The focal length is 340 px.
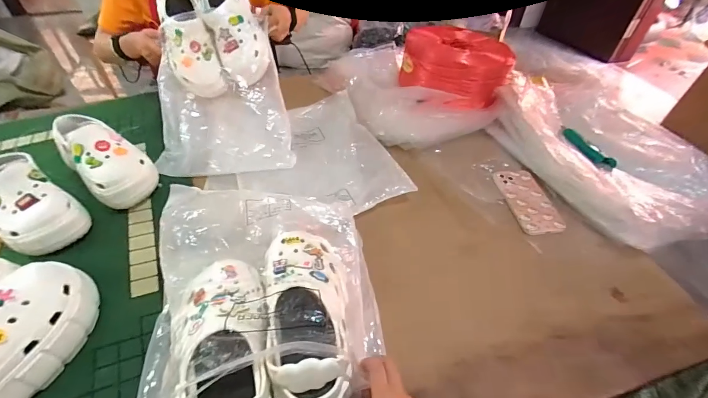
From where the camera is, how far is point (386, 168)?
27.36 inches

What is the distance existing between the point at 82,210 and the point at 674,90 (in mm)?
2751

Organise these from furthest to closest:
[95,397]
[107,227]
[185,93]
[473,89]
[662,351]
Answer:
[473,89] > [185,93] > [107,227] > [662,351] > [95,397]

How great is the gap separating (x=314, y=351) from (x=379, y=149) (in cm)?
45.2

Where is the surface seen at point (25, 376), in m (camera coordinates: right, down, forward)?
(-0.383, 0.207, 0.394)

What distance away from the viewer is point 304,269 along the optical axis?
47.3 centimetres

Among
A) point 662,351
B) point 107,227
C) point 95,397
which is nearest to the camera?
point 95,397

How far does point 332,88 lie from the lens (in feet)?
3.019

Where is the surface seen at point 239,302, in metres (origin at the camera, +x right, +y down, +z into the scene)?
(-0.149, 0.135, 0.440)

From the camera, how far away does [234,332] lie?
0.390 meters

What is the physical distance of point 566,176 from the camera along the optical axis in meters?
0.635

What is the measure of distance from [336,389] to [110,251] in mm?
450

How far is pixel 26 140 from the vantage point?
0.768m

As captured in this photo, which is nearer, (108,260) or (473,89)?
(108,260)

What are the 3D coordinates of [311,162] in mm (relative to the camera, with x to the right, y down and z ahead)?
(-91, -80, 729)

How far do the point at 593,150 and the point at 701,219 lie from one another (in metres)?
0.205

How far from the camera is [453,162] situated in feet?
2.392

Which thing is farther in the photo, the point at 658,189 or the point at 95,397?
the point at 658,189

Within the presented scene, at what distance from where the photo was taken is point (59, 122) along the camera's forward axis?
2.100 ft

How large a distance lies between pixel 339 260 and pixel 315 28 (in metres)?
1.877

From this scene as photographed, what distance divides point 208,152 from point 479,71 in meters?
0.668

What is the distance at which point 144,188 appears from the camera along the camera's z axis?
63.1cm

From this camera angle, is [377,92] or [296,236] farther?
[377,92]
